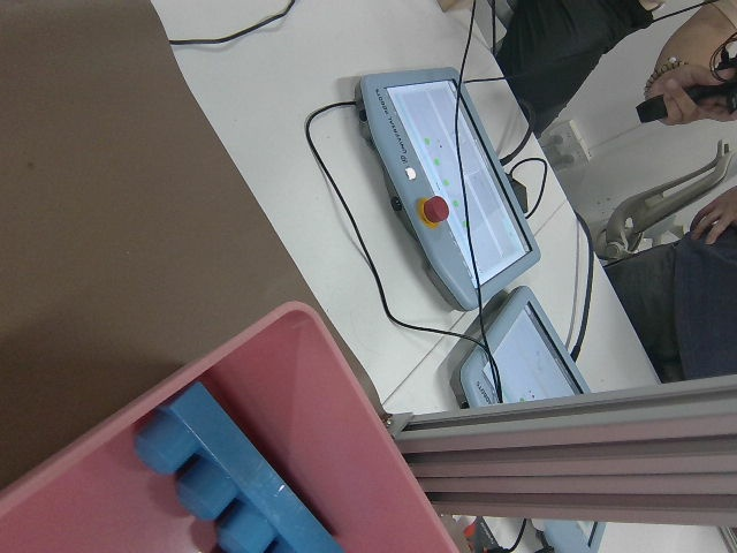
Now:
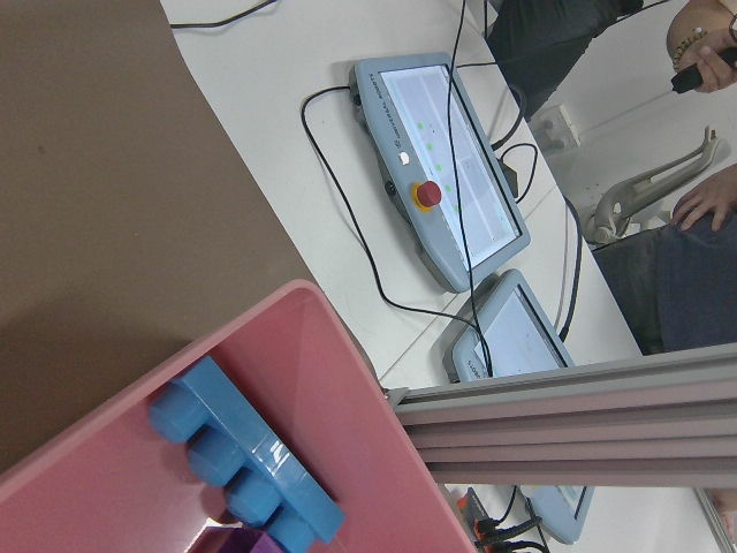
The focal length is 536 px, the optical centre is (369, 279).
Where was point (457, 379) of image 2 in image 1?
[465, 401]
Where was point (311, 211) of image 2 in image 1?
[314, 228]
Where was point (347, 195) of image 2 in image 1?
[352, 211]
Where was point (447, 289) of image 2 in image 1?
[454, 307]
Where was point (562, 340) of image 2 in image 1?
[574, 359]
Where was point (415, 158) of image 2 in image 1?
[421, 173]
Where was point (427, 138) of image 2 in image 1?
[434, 153]
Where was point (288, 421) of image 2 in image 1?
[284, 449]
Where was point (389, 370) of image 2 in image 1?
[395, 392]
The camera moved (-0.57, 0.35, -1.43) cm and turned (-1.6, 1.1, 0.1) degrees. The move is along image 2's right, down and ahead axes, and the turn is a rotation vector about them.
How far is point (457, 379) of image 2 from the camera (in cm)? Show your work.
Same point in image 1: (465, 401)
Lens distortion: small
Corrected for the turn = (465, 401) rotated by (1.6, -1.1, -0.1) degrees = (454, 385)
Shift in y = 385 - 379 = 6 px, too small to triangulate
Depth by eye ≈ 61.0 cm
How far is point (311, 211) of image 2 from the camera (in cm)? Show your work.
Same point in image 1: (314, 228)
Lens distortion: small
Corrected for the turn = (314, 228) rotated by (1.6, -1.1, -0.1) degrees = (303, 213)
Shift in x = 303 - 311 = -8 px, too small to triangulate
Depth by eye ≈ 55.1 cm
